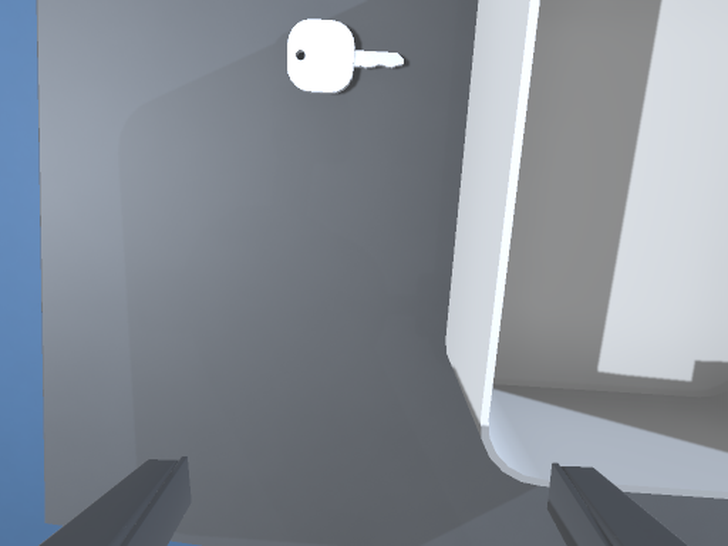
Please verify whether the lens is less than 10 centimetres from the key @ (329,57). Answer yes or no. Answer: no
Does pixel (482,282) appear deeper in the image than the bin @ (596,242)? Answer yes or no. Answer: no
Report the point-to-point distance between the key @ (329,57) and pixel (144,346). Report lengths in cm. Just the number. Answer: 15.7
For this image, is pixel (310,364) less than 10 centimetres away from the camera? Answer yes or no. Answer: no
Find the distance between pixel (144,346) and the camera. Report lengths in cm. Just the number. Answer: 20.9
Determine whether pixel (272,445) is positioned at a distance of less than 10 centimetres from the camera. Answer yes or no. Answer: no
